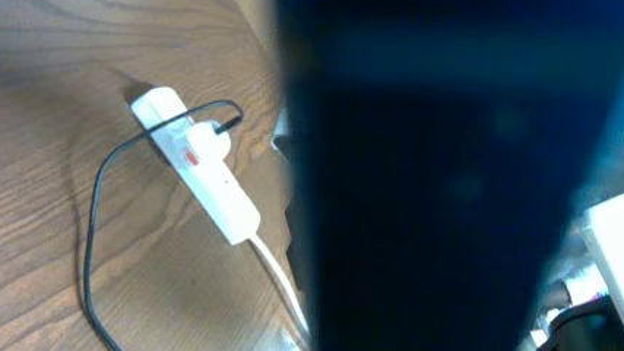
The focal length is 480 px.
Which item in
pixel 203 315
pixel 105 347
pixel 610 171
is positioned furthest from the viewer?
pixel 203 315

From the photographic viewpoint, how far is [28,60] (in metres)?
0.484

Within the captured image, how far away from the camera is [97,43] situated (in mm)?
572

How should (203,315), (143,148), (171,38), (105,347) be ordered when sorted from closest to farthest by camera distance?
(105,347) < (203,315) < (143,148) < (171,38)

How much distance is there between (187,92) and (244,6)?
35.3 centimetres

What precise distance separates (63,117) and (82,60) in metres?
0.086

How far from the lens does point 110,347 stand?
0.416 metres

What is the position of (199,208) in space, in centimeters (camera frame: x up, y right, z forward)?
(-4.0, -13.2, 59.0)

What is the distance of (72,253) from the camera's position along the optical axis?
1.402 feet

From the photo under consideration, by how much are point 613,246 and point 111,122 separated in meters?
0.485

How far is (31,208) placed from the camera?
0.418 meters

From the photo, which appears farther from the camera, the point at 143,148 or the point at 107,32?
the point at 107,32

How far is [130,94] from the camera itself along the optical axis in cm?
58.0

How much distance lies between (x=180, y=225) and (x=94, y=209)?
103 mm

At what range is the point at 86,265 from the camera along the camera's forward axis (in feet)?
1.422

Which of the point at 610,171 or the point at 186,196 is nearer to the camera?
the point at 610,171

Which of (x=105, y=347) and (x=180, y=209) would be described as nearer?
(x=105, y=347)

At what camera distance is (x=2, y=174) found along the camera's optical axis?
411mm

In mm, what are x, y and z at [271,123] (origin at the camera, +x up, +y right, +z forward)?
(89, -67, 846)

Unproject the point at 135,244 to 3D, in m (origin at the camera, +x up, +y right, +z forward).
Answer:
(-0.068, -0.169, 0.486)

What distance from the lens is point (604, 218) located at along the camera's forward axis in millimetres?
239

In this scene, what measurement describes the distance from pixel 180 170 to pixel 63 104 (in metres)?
0.138

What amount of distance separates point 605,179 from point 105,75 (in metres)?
0.514
